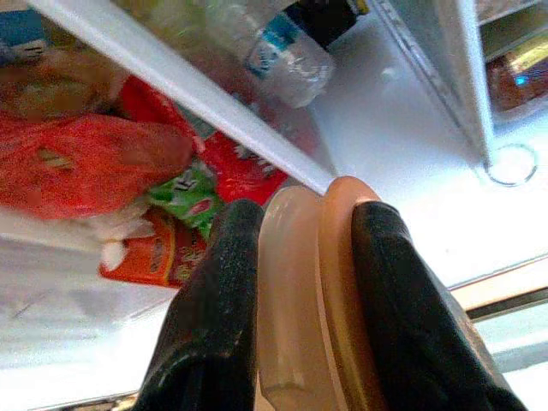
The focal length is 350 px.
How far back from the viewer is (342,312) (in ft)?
0.22

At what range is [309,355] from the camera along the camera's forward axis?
66 millimetres

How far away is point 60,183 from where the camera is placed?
294mm

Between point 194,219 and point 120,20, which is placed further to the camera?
point 194,219

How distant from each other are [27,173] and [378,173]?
0.39 meters

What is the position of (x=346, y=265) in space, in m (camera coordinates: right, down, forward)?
(0.015, 0.013, 0.074)

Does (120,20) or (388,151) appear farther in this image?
(388,151)

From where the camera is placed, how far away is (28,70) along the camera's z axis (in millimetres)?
278

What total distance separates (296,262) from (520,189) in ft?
1.33

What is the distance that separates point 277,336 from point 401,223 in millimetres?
38

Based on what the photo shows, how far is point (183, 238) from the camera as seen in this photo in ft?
1.38

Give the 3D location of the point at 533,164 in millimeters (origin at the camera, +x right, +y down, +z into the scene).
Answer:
(281, -45, 378)

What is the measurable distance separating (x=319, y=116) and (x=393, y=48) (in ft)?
0.46

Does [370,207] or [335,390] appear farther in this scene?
[370,207]

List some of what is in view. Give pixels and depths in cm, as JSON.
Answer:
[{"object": "tan round container", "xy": [312, 300], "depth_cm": 7.1}]

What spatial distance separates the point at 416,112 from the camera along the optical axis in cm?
45.6

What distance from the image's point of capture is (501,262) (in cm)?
38.3

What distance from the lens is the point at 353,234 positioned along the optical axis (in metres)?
0.08
